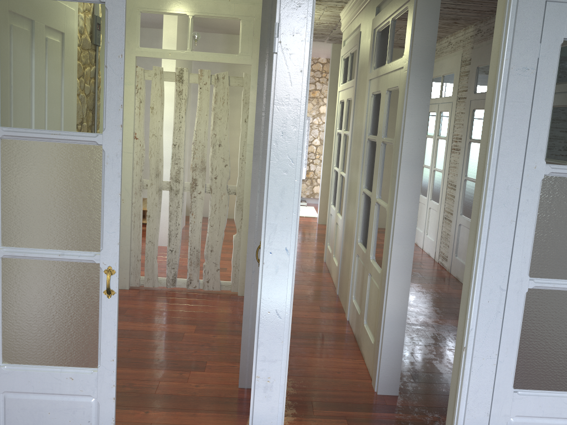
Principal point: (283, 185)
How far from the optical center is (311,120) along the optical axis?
10.1 metres

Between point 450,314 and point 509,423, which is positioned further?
point 450,314

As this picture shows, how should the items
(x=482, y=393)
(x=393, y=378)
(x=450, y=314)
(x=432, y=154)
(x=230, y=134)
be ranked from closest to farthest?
1. (x=482, y=393)
2. (x=393, y=378)
3. (x=450, y=314)
4. (x=432, y=154)
5. (x=230, y=134)

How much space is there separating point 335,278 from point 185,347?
80.7 inches

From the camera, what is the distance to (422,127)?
294 cm

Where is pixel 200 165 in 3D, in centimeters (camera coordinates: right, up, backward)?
(-78, 18, -460)

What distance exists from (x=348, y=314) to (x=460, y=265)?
6.68ft

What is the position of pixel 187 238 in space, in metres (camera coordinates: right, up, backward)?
(-1.31, -0.74, -6.73)

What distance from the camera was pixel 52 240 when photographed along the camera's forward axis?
5.82 ft

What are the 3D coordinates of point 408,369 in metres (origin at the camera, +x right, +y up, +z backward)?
(0.90, -1.32, -3.52)

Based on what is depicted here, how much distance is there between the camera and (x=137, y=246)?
4.68 meters

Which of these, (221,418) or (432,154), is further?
(432,154)

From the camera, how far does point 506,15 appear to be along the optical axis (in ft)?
5.65

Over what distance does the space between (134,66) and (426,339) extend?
3.45 metres

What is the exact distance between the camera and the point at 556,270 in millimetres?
1849

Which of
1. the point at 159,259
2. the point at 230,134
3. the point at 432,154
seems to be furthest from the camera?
the point at 230,134

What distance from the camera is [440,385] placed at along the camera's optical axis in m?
3.32

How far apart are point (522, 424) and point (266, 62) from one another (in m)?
2.16

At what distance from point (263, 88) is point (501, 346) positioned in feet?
5.98

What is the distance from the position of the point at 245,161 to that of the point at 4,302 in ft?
9.70

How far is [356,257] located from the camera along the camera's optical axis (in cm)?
415

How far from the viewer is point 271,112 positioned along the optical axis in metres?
1.74

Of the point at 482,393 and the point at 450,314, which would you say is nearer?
the point at 482,393
